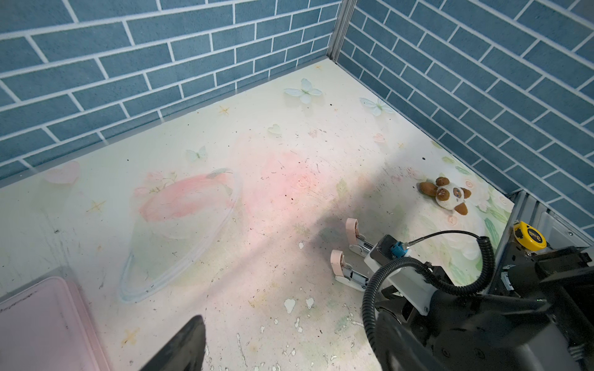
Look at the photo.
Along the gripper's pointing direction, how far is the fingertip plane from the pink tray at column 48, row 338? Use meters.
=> 0.102 m.
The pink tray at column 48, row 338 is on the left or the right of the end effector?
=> Left.
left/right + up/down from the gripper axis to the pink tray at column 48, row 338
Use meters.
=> Left 0.297 m and down 0.167 m.
